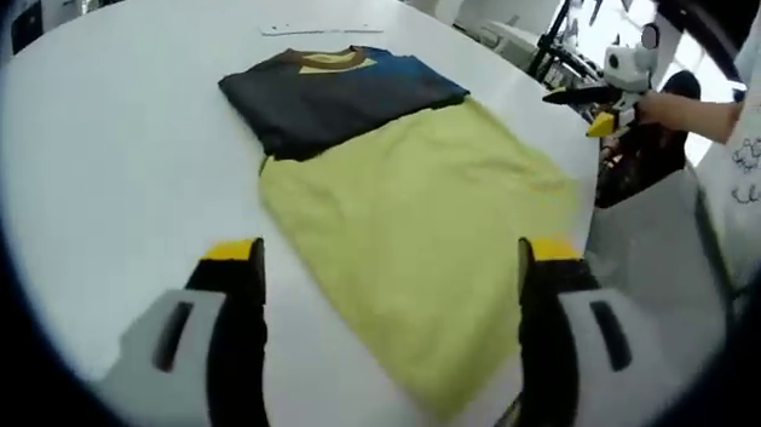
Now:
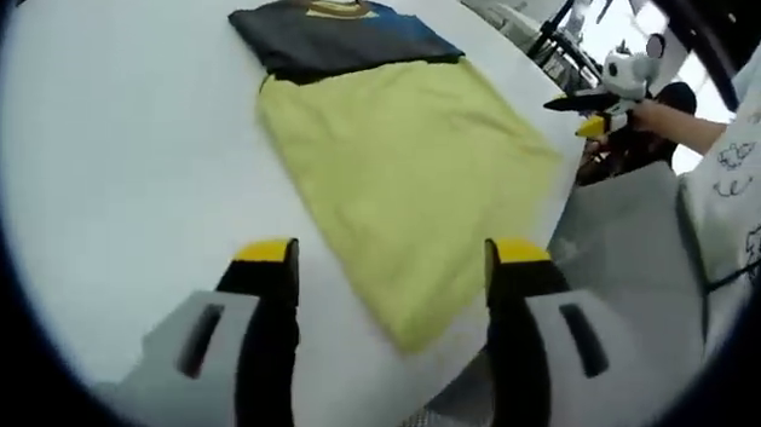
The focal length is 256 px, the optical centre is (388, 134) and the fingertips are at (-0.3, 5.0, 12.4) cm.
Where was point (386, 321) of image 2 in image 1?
[421, 394]
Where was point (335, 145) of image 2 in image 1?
[347, 226]
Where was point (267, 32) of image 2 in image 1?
[262, 101]
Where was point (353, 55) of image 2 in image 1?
[355, 115]
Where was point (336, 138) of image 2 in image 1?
[347, 217]
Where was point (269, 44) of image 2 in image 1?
[264, 117]
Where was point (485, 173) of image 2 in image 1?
[506, 225]
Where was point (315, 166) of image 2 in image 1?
[328, 252]
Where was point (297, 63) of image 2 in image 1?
[296, 138]
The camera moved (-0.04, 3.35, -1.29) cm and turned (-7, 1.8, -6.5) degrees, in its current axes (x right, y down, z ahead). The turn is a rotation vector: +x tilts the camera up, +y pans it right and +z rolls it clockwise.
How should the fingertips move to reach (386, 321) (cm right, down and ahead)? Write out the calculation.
In image 1: (421, 394)
Lens distortion: too large to triangulate
Estimated depth ≈ 12.5 cm
Right of the camera ≈ -0.1 cm
Down from the camera ≈ 11.4 cm
From the fingertips = (right, down, depth) - fingertips = (-0.1, 11.4, 12.5) - (-0.3, 5.0, 12.4) = (0.2, 6.4, 0.1) cm
Between the fingers? no
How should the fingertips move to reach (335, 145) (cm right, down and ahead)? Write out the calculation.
In image 1: (347, 226)
Lens distortion: too large to triangulate
Estimated depth ≈ 19.5 cm
Right of the camera = (x - centre x) · depth / focal length = (335 - 388) · 19.5 / 256 = -4.0 cm
Down from the camera = (y - centre y) · depth / focal length = (145 - 134) · 19.5 / 256 = 0.8 cm
From the fingertips = (right, down, depth) - fingertips = (-4.0, 0.8, 19.5) - (-0.3, 5.0, 12.4) = (-3.7, -4.2, 7.1) cm
Between the fingers? no
